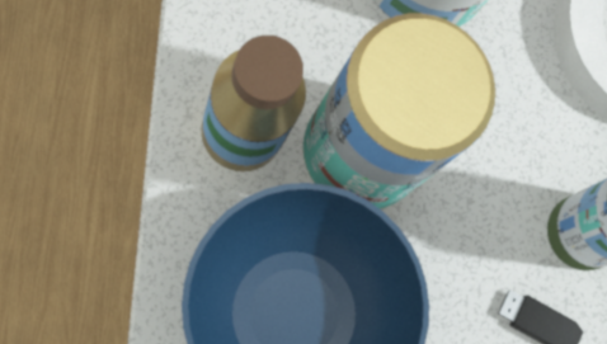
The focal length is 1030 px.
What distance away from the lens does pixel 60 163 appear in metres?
1.150

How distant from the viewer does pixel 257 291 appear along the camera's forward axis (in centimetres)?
52.3

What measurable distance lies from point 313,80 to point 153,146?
9.3 cm

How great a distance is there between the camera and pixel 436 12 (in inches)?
21.29

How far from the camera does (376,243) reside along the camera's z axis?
514 mm

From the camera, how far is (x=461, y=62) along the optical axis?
440 mm

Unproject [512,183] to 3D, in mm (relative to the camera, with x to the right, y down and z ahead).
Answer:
(115, 6, 563)

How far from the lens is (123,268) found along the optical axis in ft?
3.727

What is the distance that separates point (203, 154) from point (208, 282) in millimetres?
72

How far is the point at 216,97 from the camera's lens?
466 millimetres

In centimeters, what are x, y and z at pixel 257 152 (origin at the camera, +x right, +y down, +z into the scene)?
(-2.2, -0.9, 50.0)

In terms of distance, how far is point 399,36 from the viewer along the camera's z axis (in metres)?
0.438

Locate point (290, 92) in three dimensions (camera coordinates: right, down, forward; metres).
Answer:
(-0.006, -0.034, 0.440)

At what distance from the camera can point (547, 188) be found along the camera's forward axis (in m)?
0.566
